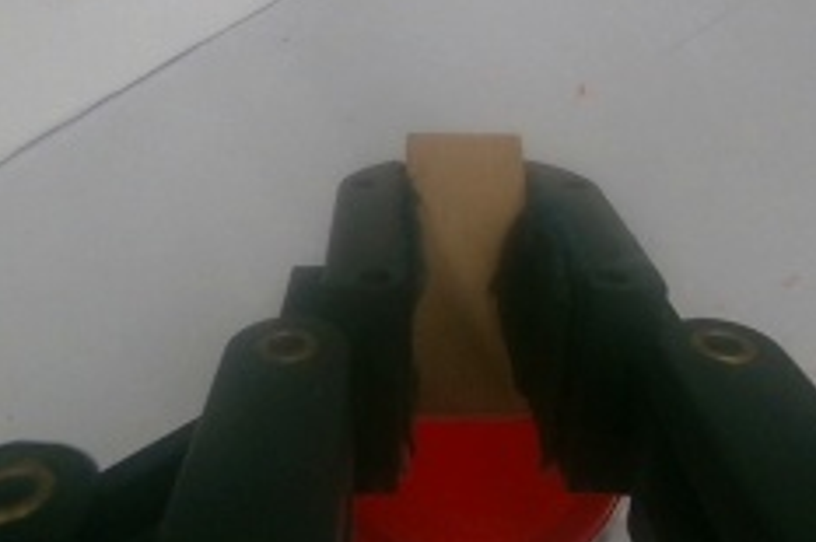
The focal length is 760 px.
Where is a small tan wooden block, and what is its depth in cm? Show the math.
Position in the image: (467, 169)
Opposite edges: (465, 138), (465, 414)
Apparent span = 414 − 138 = 276 px
Real span ≈ 3.6 cm
Depth = focal length × real span ÷ apparent span = 760 × 3.6 ÷ 276 = 9.9 cm
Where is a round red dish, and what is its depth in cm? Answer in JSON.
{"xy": [481, 526], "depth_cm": 14.9}
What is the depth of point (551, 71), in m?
0.21
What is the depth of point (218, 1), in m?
0.21
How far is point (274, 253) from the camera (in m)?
0.18
